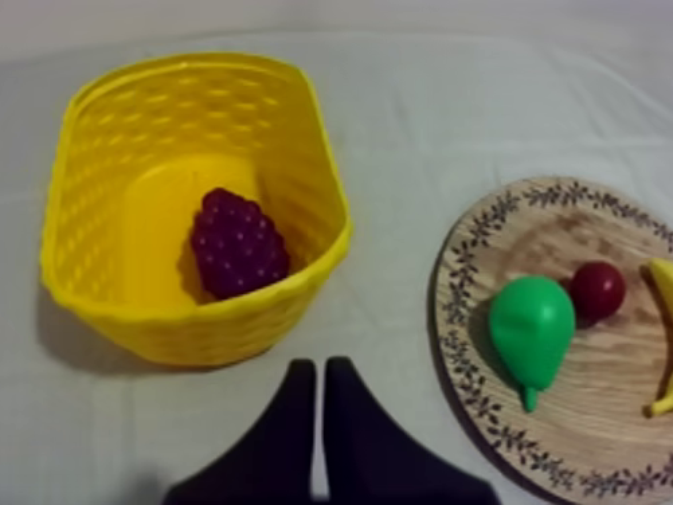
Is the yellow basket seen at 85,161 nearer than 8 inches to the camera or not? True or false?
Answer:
false
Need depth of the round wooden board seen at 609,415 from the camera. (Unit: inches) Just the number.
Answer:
14.5
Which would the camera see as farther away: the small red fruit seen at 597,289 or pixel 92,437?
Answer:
small red fruit seen at 597,289
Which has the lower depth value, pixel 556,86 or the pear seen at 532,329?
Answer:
pear seen at 532,329
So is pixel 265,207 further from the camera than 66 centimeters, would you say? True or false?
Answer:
false
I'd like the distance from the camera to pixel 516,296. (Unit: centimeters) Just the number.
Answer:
36.8
